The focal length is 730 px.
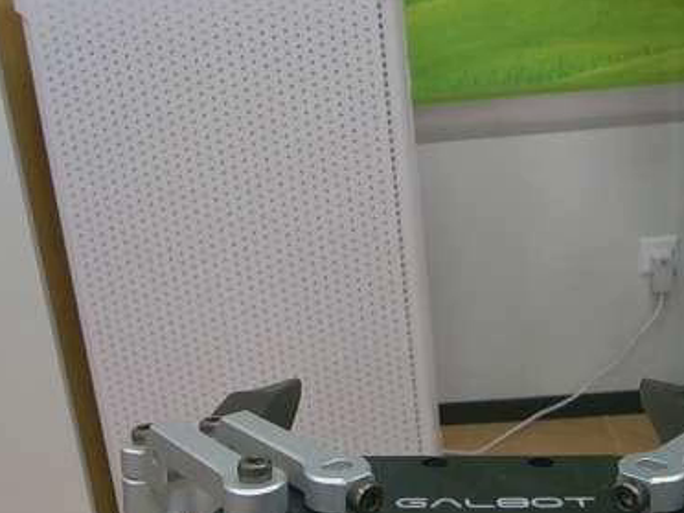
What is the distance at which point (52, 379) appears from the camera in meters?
1.29

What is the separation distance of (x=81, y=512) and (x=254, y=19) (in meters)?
0.91

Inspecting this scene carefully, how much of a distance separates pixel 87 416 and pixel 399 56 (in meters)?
0.82

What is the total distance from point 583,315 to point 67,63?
1.18m

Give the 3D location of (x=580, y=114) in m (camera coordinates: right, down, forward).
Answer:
(0.515, -0.308, 1.513)

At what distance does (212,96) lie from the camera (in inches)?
42.95

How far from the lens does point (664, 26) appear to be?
143.7 centimetres

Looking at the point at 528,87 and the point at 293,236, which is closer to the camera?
the point at 293,236

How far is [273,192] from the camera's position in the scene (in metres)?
1.12

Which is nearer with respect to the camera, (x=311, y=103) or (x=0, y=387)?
(x=311, y=103)

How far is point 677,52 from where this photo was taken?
1447 mm

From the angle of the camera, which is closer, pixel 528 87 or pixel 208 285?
pixel 208 285

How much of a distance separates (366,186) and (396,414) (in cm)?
37.9

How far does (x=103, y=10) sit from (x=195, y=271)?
1.331 feet

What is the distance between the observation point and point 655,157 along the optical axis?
151.3 cm

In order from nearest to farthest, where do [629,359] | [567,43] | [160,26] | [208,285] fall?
[160,26]
[208,285]
[567,43]
[629,359]

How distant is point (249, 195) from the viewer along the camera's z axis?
1.12 m

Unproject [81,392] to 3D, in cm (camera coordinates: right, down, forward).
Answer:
(-44.0, 23.1, 131.2)

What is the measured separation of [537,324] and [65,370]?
0.99 meters

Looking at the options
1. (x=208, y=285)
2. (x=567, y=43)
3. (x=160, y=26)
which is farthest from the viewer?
(x=567, y=43)

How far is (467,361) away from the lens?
1.71 meters

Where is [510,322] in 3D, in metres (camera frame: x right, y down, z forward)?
(0.392, 0.154, 1.666)

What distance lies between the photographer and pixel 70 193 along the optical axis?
3.808ft
